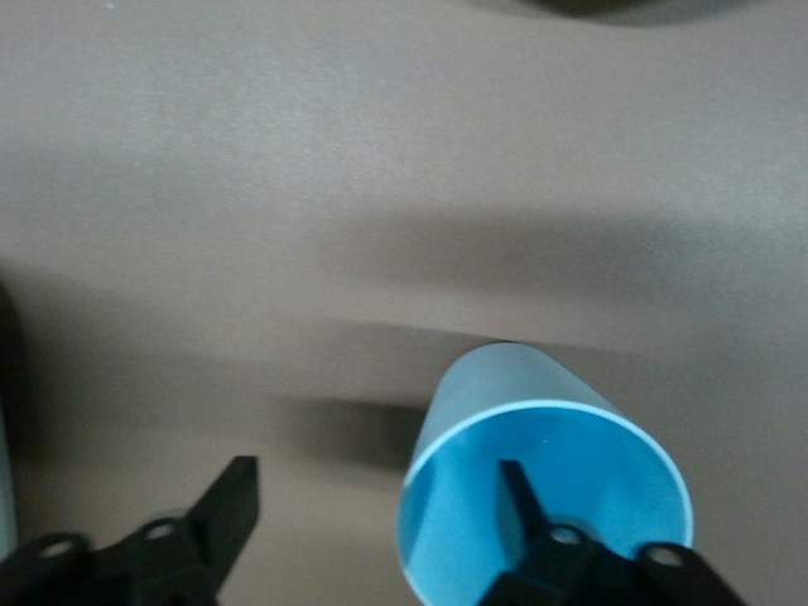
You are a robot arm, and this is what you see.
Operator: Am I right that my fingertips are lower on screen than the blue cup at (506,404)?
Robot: yes
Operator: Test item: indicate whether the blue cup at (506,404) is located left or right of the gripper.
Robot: right
